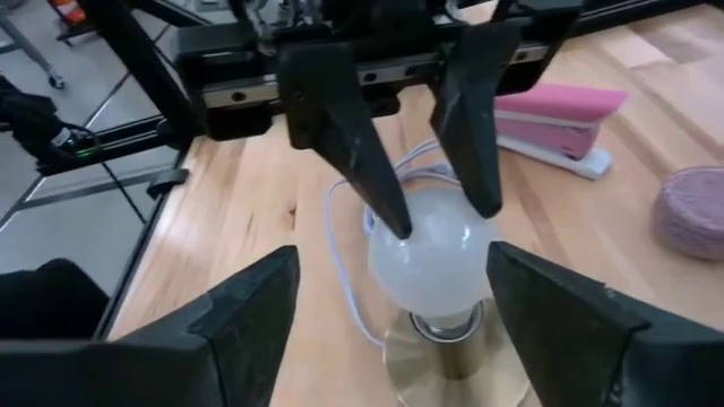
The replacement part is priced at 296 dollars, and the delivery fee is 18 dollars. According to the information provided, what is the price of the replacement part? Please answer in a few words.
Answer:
296 dollars
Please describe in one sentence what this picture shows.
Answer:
Black robotic grippers are positioned around a round white light bulb on a metallic lamp base, which rests on a wooden table with several other items.
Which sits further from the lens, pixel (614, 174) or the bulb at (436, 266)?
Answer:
pixel (614, 174)
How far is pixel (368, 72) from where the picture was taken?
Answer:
around 158 millimeters
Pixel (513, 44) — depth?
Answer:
around 158 millimeters
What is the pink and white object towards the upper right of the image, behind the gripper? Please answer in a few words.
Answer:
A pink and white stapler
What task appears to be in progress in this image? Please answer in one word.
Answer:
Bulb-changing
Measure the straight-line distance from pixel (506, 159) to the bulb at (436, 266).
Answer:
around 243 millimeters
